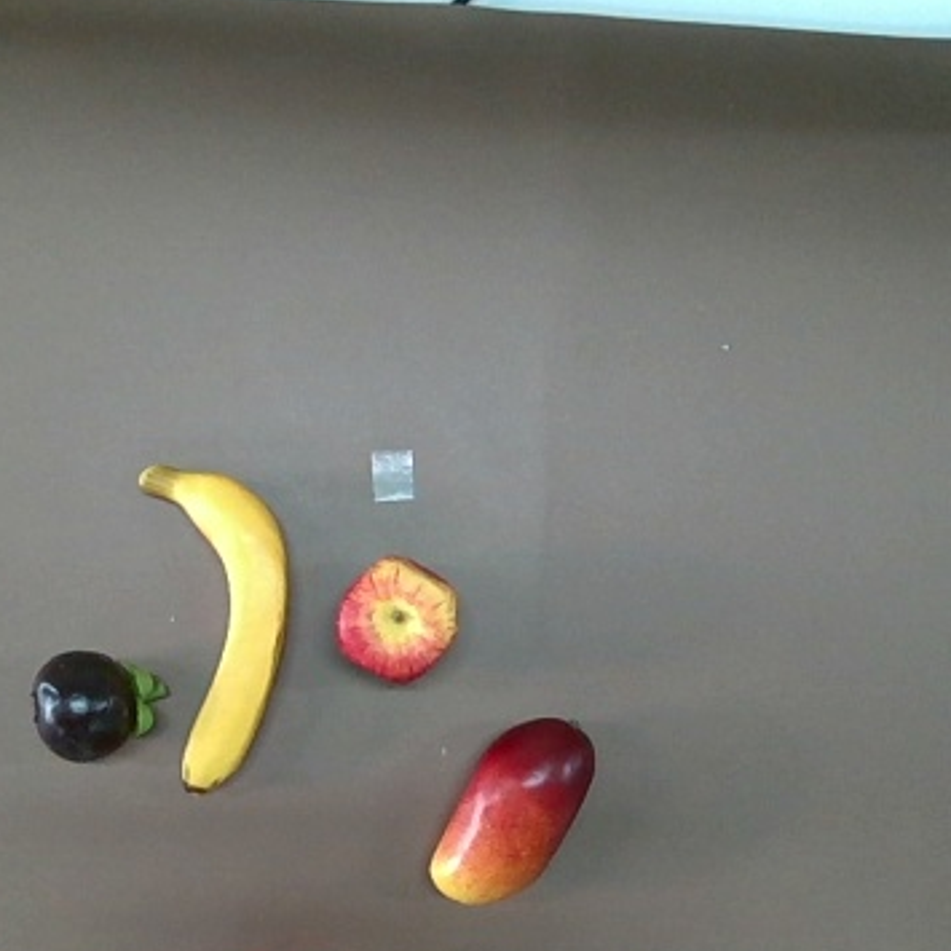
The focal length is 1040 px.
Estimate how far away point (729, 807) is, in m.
0.64
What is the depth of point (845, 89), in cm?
62.7
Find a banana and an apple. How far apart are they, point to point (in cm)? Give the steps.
Banana: pixel (239, 628), depth ≈ 59.5 cm
Apple: pixel (397, 620), depth ≈ 55.9 cm
Gap in the image plane ≈ 9.1 cm
Depth gap = 59.5 - 55.9 = 3.6 cm
Total distance = sqrt(gap in the image plane^2 + depth gap^2) = sqrt(9.1^2 + 3.6^2) = 9.8 cm
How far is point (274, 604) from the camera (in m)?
0.59
